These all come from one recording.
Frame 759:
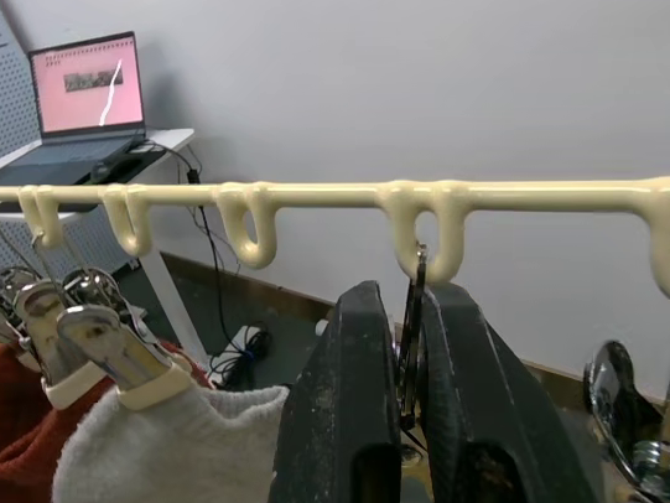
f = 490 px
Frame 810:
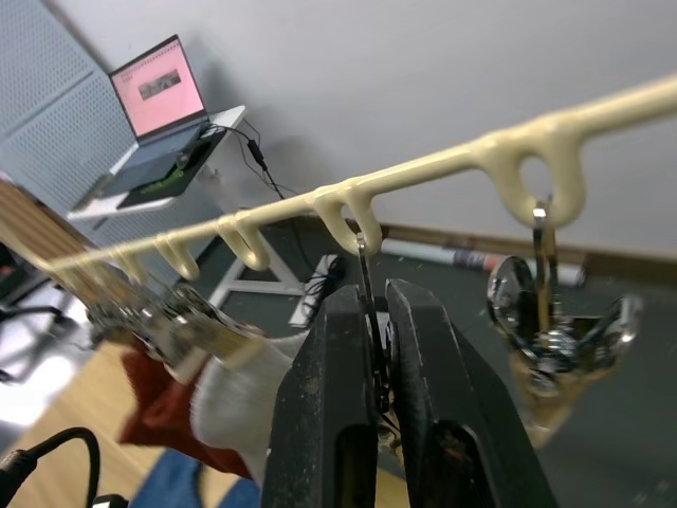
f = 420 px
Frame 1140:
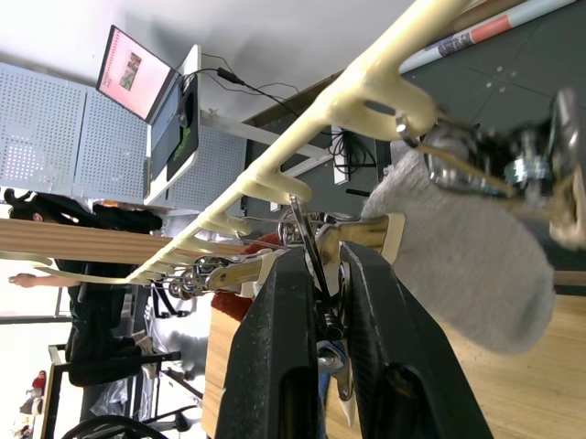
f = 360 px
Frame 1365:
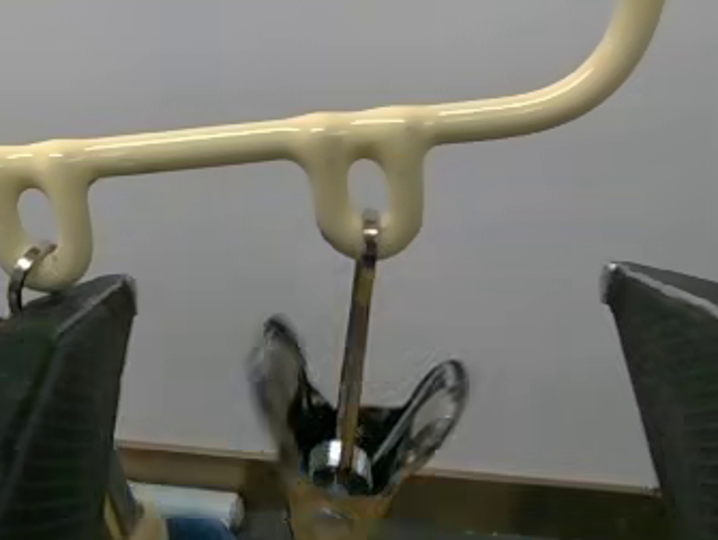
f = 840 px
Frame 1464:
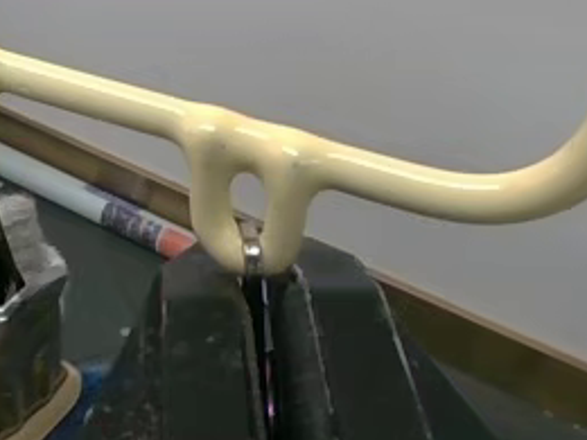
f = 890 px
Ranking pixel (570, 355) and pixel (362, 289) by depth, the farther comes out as pixel (570, 355).
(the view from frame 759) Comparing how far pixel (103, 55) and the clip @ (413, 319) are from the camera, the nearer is the clip @ (413, 319).
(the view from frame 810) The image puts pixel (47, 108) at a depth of 55.3 inches.
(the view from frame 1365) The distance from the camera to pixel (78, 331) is 3.3 inches.
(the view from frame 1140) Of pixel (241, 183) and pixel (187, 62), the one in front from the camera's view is pixel (241, 183).
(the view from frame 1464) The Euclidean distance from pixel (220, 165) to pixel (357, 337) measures 0.8 inches.
